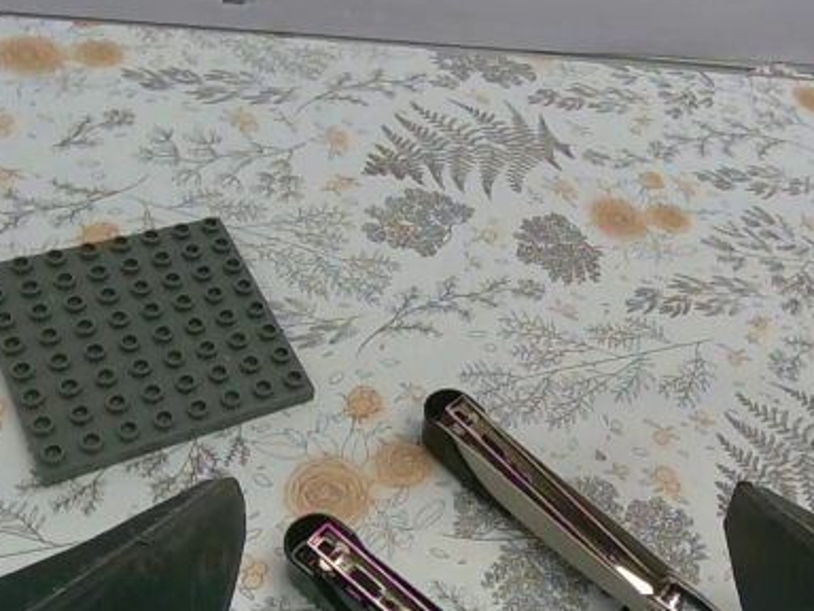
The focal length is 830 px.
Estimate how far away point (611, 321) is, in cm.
50.4
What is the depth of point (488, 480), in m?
0.398
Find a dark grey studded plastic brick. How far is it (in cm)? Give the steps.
Location: (140, 342)
Edges: (8, 377), (262, 295)
Size in pixels = sqrt((262 - 8)^2 + (377 - 295)^2) = 267 px
Actual size: about 12.5 cm
Depth = focal length * actual size / size in pixels = 830 * 12.5 / 267 = 38.9 cm
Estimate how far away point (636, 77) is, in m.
0.672
